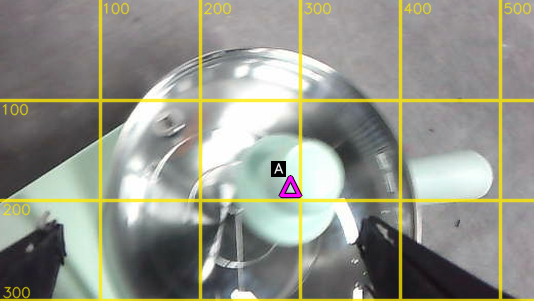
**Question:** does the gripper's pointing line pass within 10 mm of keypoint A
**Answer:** nope

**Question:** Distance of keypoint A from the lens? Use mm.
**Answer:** 187 mm

